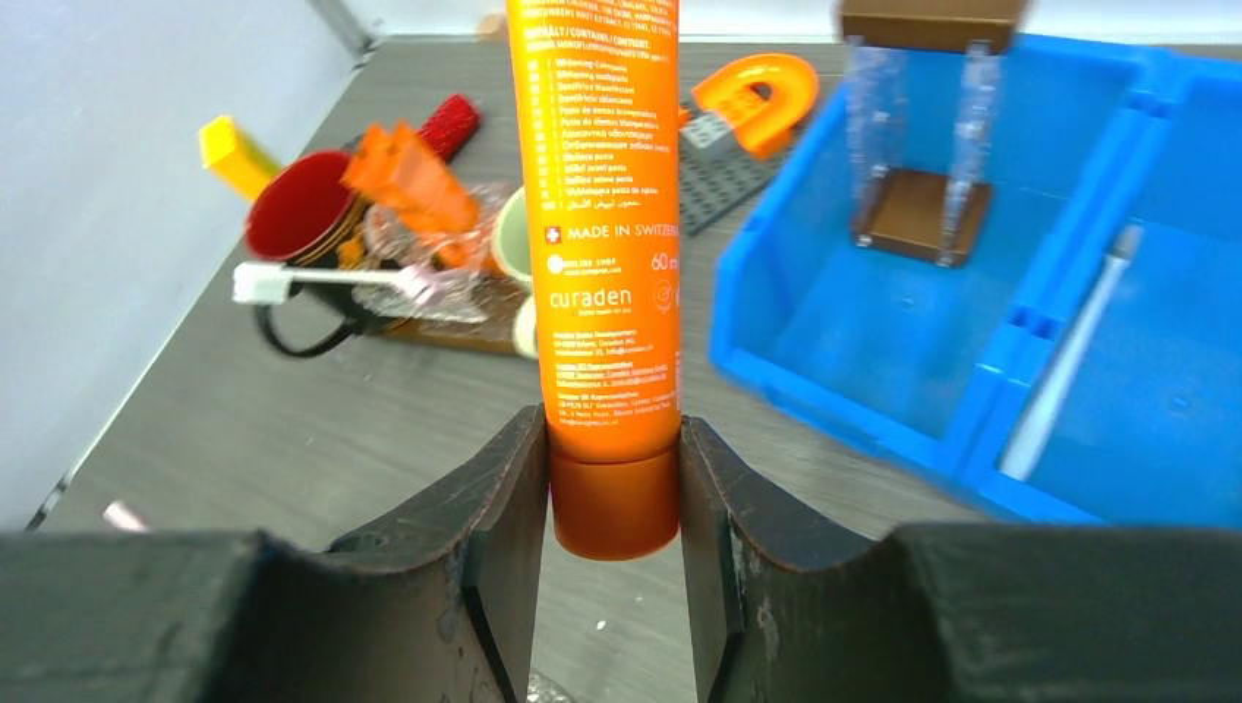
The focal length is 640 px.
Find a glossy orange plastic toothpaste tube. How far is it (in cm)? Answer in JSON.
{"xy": [592, 47], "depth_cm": 11.1}
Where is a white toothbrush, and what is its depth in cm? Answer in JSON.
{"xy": [1037, 423], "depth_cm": 36.1}
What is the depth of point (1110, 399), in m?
0.355
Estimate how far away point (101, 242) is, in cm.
67.6
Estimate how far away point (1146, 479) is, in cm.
33.3
